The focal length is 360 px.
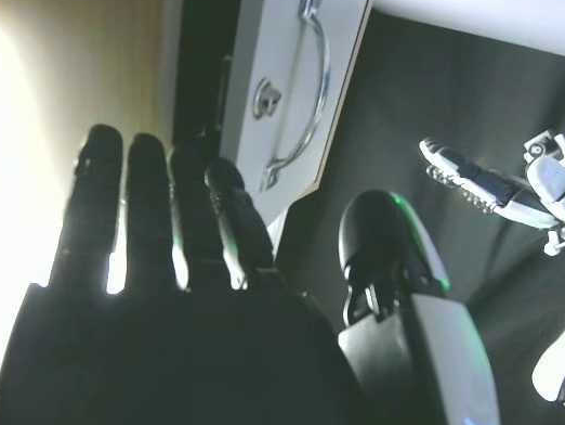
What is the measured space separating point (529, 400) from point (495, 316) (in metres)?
0.256

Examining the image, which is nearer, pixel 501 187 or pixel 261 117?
pixel 261 117

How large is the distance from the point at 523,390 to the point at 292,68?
109.9 centimetres

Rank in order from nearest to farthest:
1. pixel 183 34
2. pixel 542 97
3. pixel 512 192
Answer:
pixel 183 34 < pixel 512 192 < pixel 542 97

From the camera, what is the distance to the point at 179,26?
17.3cm

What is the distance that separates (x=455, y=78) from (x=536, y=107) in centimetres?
18.2

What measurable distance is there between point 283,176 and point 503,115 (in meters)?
0.751

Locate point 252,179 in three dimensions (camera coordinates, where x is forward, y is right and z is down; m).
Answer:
(0.227, -0.019, -0.020)

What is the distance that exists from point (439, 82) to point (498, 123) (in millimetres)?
162

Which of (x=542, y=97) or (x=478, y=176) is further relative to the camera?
(x=542, y=97)

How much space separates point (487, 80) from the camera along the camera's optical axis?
83.4 cm

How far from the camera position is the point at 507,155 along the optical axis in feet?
2.755

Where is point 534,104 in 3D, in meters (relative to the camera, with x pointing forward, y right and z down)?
(0.794, 0.534, -0.228)

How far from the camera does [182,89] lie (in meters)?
0.185

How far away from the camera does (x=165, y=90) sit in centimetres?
18.8

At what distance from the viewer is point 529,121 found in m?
0.804

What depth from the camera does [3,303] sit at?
0.280 meters

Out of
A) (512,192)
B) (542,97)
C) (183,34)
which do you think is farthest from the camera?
(542,97)

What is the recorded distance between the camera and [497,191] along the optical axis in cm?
43.2

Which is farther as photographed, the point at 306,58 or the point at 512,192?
the point at 512,192

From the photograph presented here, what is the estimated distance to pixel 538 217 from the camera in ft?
1.436

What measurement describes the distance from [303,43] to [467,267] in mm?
891

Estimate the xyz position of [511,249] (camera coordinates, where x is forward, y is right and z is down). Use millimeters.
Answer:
(873, 554, 91)
